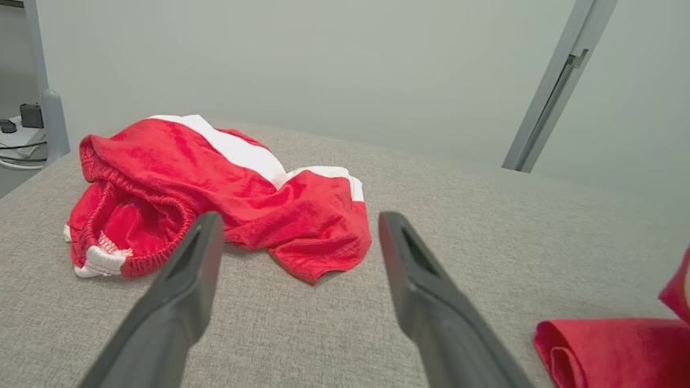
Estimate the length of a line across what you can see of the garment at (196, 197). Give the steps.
Actual size ≈ 21.5 cm
Edges: (84, 194), (364, 202)
Apparent size = √((364 − 84)² + (202 − 194)²) = 280 px
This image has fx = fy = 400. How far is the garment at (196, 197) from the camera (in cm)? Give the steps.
Distance = focal length × actual size ÷ apparent size = 400 × 21.5 ÷ 280 = 30.7 cm
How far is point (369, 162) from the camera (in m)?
0.445
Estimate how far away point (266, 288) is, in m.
0.251
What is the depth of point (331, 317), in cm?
23.8
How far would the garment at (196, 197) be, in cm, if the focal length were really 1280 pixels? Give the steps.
Distance = focal length × actual size ÷ apparent size = 1280 × 21.5 ÷ 280 = 98.3 cm
